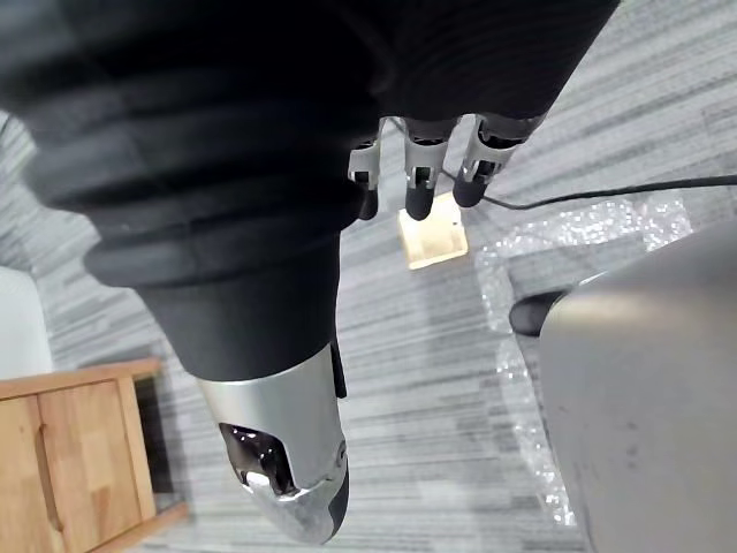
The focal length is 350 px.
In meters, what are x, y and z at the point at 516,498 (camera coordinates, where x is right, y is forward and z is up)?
(0.256, 0.561, -0.338)

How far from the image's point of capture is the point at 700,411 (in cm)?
11.9

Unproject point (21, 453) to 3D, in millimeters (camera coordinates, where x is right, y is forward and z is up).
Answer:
(-634, 637, -308)

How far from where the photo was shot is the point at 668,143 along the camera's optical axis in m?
0.51

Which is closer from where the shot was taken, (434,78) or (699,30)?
(434,78)

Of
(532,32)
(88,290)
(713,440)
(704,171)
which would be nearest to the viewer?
(532,32)

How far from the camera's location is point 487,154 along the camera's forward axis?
136mm

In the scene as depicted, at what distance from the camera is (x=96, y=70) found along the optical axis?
0.120 ft

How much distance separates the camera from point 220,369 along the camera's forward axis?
0.198 feet

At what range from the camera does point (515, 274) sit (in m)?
0.58

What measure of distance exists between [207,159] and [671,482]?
181mm

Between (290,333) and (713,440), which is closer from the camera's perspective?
(290,333)

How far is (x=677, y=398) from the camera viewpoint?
0.414 ft

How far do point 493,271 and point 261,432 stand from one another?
0.58m

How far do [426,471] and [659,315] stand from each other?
61.4 centimetres

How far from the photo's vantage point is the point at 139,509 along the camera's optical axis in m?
0.81

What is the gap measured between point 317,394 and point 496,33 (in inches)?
2.68

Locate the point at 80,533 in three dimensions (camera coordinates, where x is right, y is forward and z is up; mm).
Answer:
(-562, 684, -493)

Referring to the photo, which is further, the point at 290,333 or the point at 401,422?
the point at 401,422

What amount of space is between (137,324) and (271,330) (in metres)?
1.14

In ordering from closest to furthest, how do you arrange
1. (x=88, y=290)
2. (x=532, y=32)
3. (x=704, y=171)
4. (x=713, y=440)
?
(x=532, y=32)
(x=713, y=440)
(x=704, y=171)
(x=88, y=290)

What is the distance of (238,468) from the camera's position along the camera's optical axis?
7.4cm

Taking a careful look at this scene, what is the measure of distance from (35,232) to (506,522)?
70.91 inches
